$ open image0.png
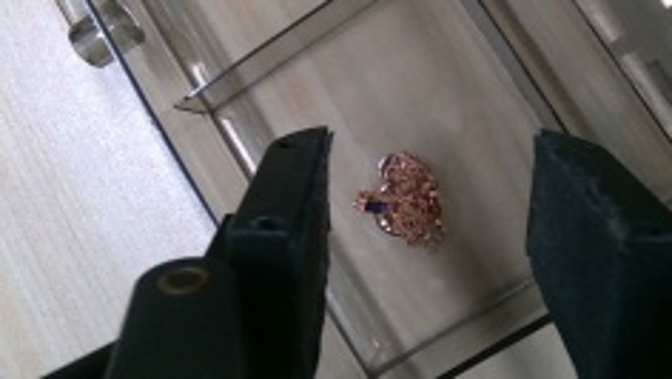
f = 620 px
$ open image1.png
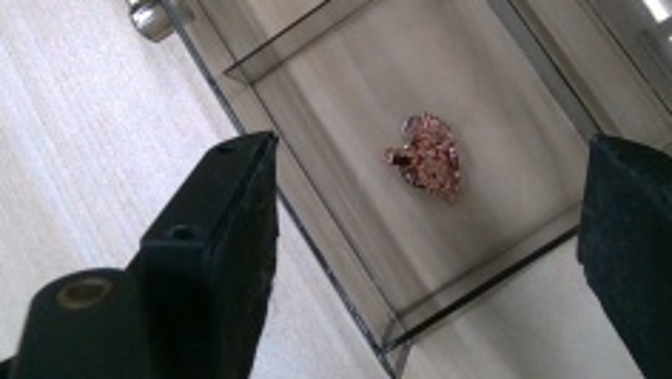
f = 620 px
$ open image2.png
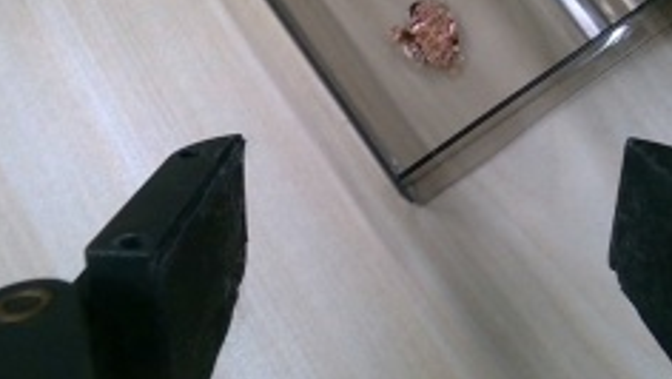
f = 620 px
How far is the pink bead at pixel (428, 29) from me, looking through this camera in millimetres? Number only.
175
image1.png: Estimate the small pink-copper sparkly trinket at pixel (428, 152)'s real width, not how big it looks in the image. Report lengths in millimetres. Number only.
17
